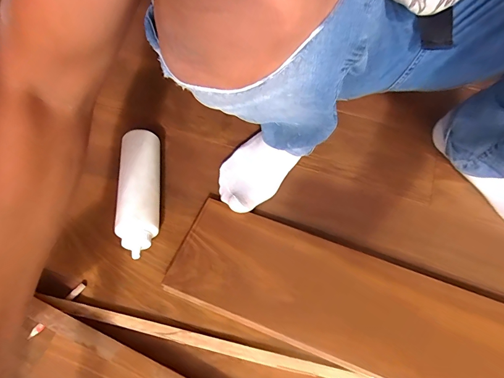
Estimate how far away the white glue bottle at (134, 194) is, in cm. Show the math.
Edge pixels: (143, 129), (133, 259)
Actual span ≈ 20.7 cm
Apparent span = sqrt((143 - 133)^2 + (259 - 129)^2) = 130 px
Focal length ≈ 360 px
Distance from the camera = focal length * actual span / apparent span = 360 * 20.7 / 130 = 57.3 cm
